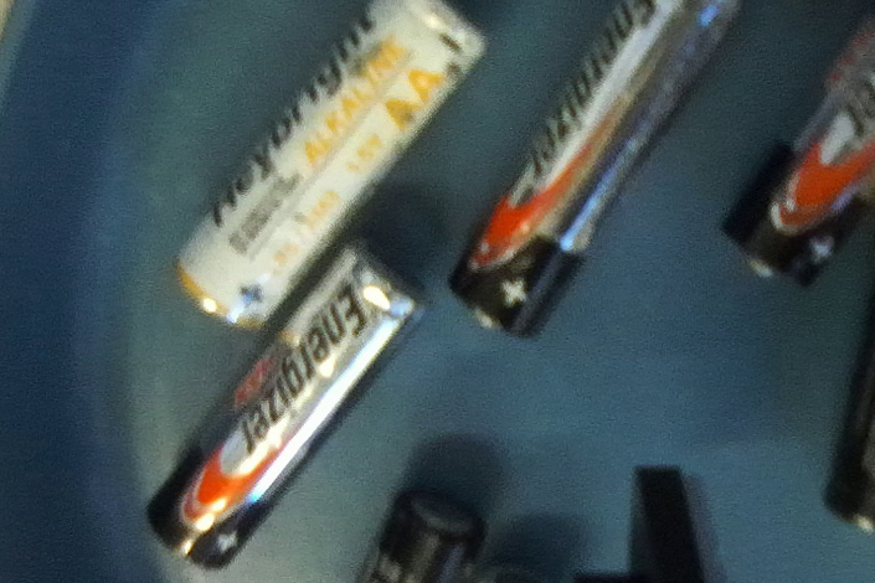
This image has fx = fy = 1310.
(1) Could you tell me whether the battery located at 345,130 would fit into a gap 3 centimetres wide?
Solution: Yes
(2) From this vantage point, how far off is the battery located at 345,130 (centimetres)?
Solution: 16.0 centimetres
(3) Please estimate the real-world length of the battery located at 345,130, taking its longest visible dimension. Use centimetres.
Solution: 4.8 centimetres
